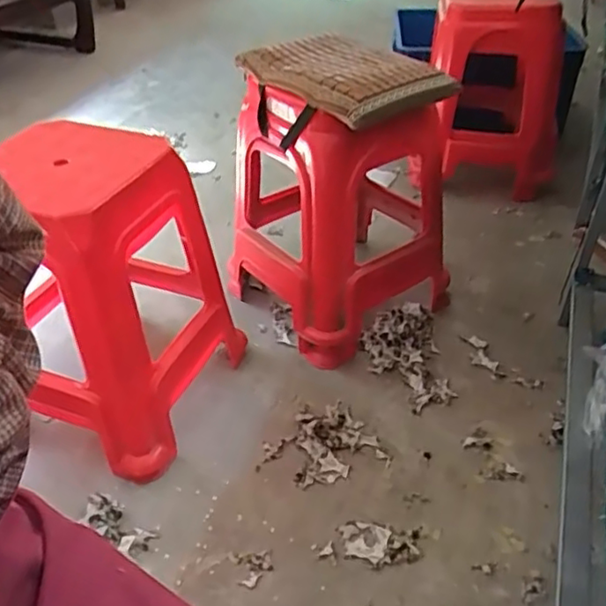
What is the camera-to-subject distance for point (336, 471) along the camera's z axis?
111.0cm

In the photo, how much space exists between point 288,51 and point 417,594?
968 mm

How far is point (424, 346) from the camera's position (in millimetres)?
1365

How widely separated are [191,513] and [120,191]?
1.896 ft

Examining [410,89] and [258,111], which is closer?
[410,89]

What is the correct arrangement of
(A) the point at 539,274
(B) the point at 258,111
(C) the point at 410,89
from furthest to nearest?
1. (A) the point at 539,274
2. (B) the point at 258,111
3. (C) the point at 410,89

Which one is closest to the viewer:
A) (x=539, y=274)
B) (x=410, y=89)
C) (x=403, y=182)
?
(x=410, y=89)

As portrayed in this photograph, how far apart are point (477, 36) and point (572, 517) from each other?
1440 mm

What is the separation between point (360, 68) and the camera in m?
1.154

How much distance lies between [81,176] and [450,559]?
912 mm

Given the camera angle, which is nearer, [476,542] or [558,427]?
[476,542]

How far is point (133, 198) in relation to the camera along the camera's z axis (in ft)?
3.731

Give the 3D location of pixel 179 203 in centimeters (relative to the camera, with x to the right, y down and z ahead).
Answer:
(-21.7, -17.4, 111.1)

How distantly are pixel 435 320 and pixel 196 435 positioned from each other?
59.5 centimetres

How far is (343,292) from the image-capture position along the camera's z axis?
4.150 ft

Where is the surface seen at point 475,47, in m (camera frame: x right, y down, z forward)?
(0.515, -0.765, 1.892)

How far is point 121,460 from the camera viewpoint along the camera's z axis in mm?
1078

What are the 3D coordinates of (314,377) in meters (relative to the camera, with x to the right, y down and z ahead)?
(0.023, 0.153, 1.302)

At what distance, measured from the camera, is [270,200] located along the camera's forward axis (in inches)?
59.27

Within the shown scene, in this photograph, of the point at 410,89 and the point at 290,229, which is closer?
the point at 410,89

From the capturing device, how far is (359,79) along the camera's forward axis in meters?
1.099

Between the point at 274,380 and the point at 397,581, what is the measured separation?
485 millimetres

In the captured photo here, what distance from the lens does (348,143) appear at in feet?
3.589
